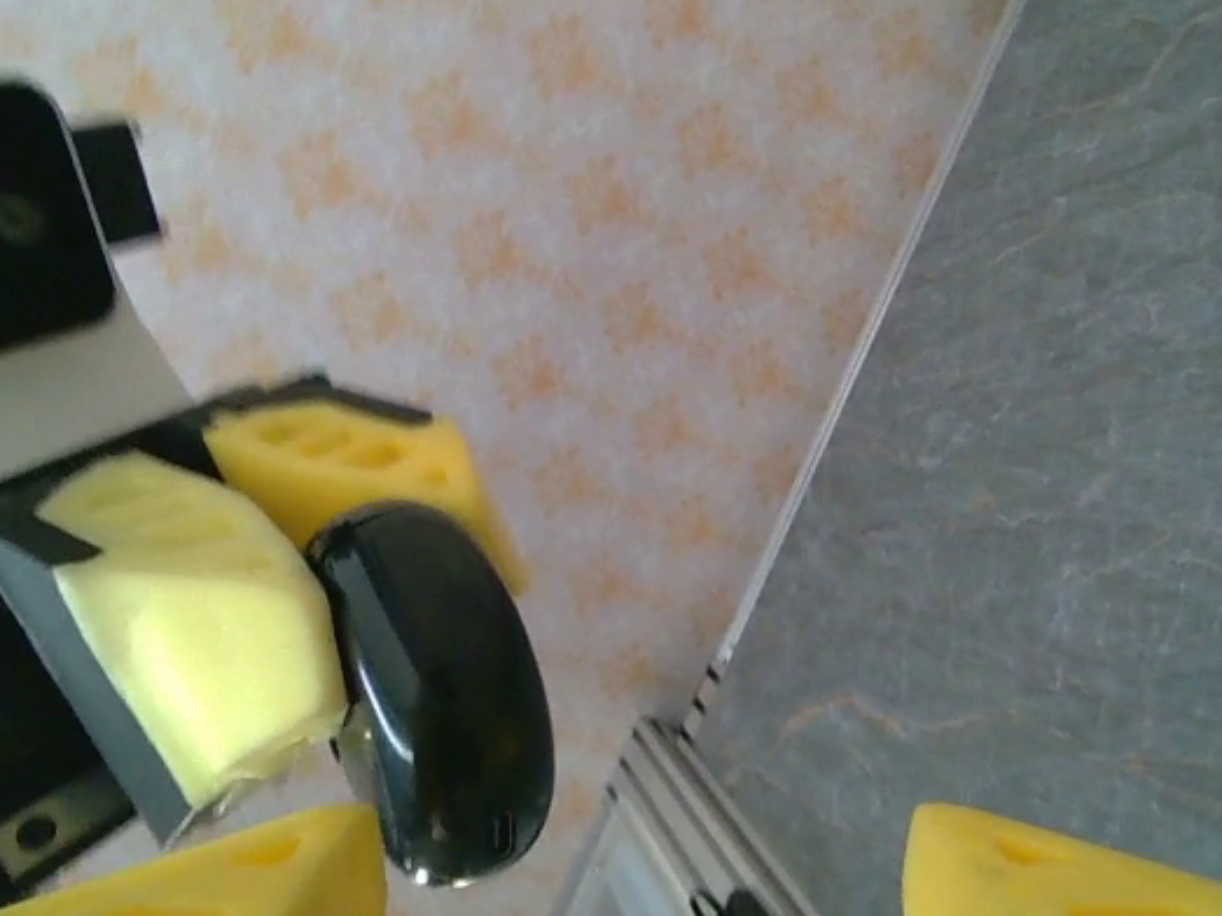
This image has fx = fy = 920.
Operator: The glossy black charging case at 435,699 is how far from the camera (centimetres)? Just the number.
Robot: 9.9
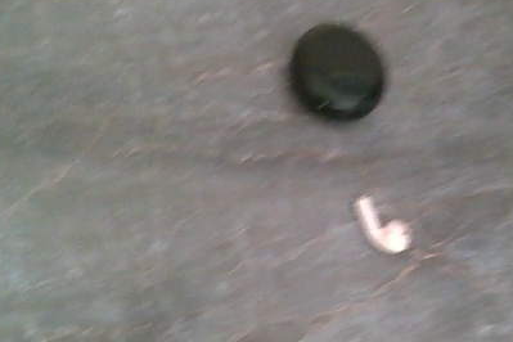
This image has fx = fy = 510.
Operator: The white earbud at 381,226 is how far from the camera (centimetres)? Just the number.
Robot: 25.4
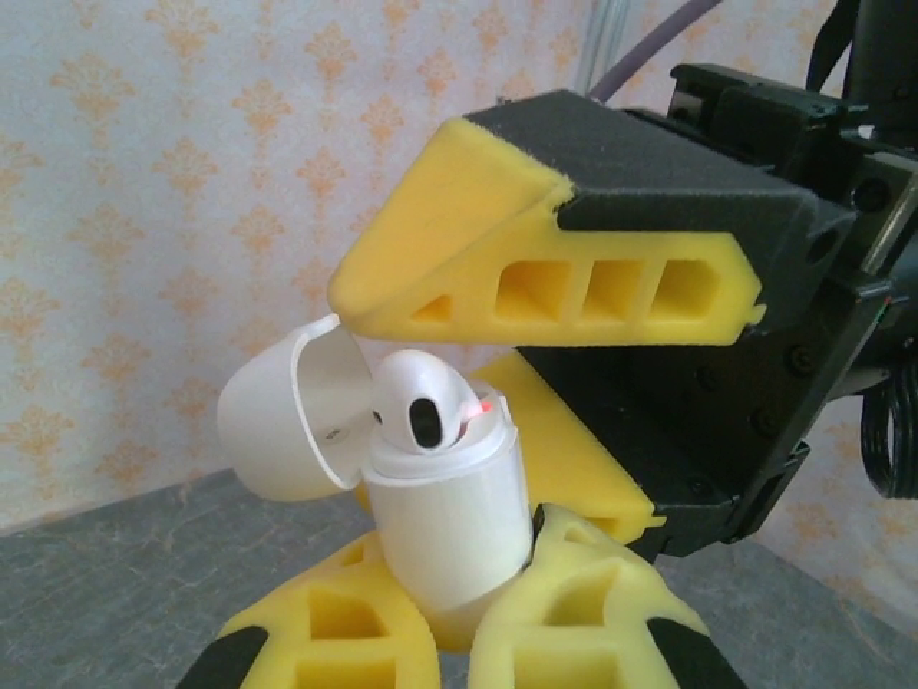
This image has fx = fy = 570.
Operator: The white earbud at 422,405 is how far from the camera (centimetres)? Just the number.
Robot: 6.6
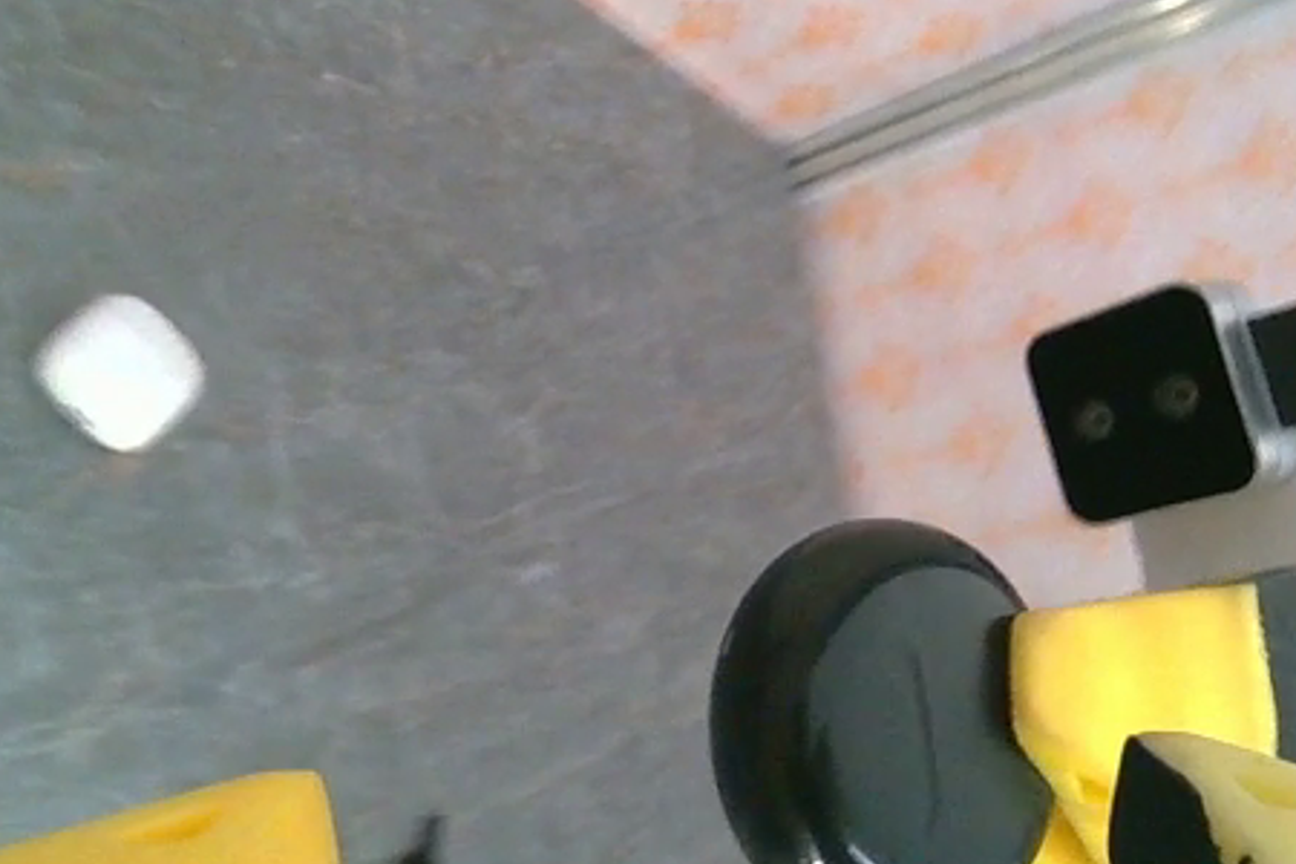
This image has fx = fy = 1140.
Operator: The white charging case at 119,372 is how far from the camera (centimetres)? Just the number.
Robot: 36.5
